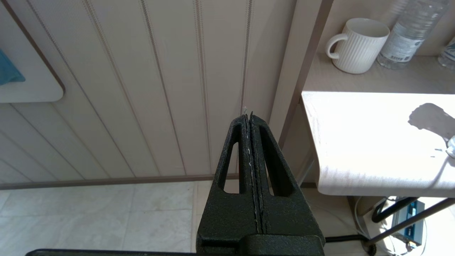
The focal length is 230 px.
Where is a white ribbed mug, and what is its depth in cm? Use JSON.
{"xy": [362, 39], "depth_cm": 51.0}
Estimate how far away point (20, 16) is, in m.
0.570
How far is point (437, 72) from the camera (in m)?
0.599
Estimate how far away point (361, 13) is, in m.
0.567
